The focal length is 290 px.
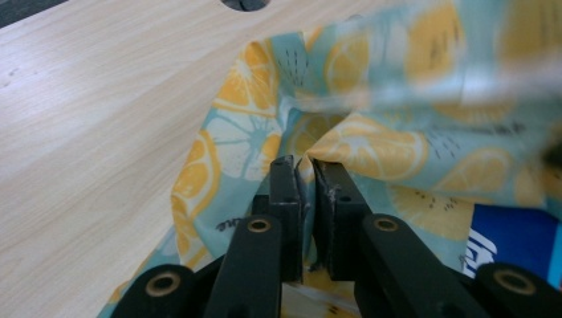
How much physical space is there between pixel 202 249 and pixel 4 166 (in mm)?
156

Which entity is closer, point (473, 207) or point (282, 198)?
point (282, 198)

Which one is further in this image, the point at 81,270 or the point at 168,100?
the point at 168,100

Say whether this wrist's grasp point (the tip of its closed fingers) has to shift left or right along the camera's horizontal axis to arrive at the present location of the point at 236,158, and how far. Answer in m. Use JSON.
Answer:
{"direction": "left", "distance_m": 0.030}

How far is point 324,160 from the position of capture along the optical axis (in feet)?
0.384

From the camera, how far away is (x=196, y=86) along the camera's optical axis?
0.221 metres

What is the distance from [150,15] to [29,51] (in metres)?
0.094

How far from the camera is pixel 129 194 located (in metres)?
0.178

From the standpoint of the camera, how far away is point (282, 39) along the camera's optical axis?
159 millimetres

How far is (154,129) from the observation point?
0.200 metres

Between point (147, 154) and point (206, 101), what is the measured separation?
0.057 m

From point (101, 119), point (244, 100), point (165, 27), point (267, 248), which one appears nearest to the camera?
point (267, 248)

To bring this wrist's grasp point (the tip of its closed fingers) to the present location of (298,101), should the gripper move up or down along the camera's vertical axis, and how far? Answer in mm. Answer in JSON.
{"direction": "up", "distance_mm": 42}

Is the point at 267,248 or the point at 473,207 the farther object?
the point at 473,207

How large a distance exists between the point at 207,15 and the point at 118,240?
20.1 cm

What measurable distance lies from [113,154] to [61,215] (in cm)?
4.6

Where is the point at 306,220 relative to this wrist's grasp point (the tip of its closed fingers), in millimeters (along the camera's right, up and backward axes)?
(-1, -12, 22)

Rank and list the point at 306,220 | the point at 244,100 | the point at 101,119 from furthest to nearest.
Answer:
the point at 101,119, the point at 244,100, the point at 306,220

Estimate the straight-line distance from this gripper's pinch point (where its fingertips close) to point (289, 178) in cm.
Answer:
1.9

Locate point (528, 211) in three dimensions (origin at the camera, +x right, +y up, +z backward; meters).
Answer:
(0.139, -0.029, -0.160)

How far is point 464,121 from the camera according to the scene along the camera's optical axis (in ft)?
0.500

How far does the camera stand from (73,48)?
0.222 m

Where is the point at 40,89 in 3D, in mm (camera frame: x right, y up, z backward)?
(-171, 50, -202)

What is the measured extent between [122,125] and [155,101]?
29 mm

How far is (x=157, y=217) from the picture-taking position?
0.174 m

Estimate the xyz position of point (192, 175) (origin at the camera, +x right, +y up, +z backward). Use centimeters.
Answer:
(-3.7, -0.7, -12.2)

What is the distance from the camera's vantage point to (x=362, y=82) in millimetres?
157
